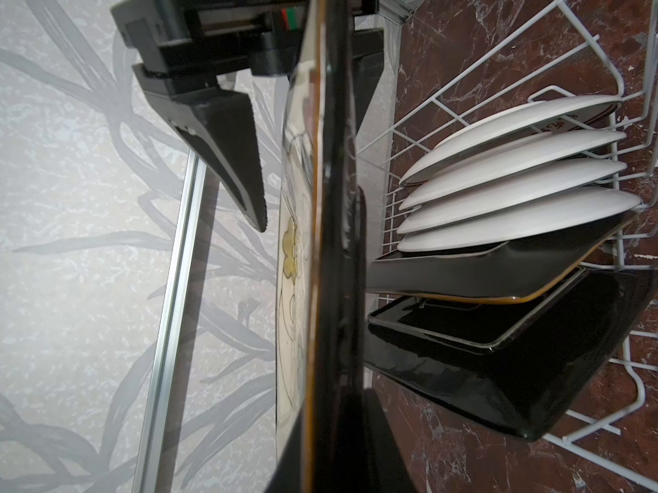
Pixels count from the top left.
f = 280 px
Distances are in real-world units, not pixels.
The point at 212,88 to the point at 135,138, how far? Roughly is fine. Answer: 0.47 m
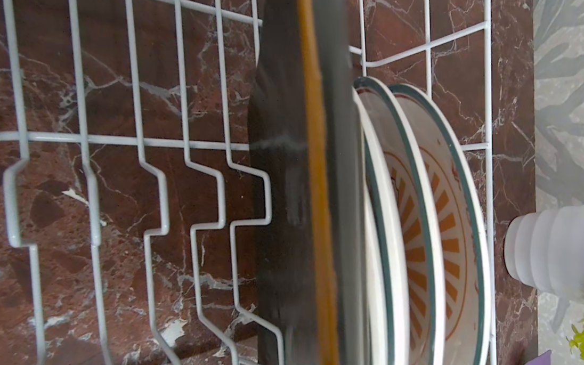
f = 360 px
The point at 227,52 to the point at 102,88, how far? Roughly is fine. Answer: 0.08 m
